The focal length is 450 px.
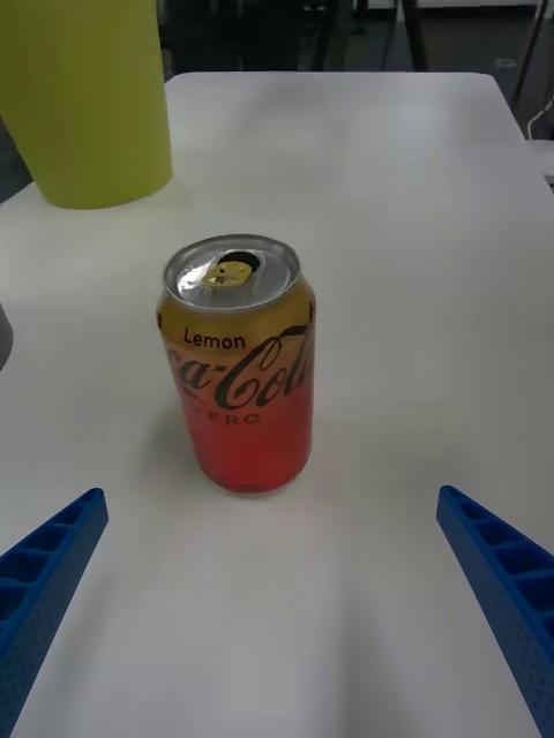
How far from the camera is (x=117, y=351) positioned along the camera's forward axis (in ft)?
1.102

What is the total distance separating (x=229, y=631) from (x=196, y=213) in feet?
1.332

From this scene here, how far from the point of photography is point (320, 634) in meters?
0.198

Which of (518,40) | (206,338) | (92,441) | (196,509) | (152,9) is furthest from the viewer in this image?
(518,40)

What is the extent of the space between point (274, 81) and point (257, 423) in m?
0.875

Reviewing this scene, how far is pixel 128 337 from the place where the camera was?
13.63 inches

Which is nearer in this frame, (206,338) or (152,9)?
(206,338)

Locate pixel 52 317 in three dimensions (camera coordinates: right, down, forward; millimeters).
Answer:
(-181, -44, 368)

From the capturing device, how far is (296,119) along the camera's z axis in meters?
0.691

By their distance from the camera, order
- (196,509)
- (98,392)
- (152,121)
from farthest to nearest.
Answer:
(152,121) > (98,392) > (196,509)

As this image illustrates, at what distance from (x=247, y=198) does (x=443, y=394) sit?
1.078 ft

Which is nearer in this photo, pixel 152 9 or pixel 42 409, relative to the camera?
pixel 42 409

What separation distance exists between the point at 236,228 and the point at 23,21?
0.236 metres

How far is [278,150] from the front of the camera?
0.602 m

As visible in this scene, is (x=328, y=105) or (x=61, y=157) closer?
(x=61, y=157)

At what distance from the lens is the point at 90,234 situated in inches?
18.21

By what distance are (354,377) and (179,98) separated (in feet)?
2.397

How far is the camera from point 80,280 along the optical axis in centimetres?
40.3

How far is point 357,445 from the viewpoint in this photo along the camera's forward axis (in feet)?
0.879

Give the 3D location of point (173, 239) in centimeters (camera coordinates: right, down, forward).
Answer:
(-10.0, -13.1, 44.8)

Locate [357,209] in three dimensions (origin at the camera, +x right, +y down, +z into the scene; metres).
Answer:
(0.087, -0.171, 0.477)

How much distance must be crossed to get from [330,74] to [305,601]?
0.960 meters

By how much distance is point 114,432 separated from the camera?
0.282 m
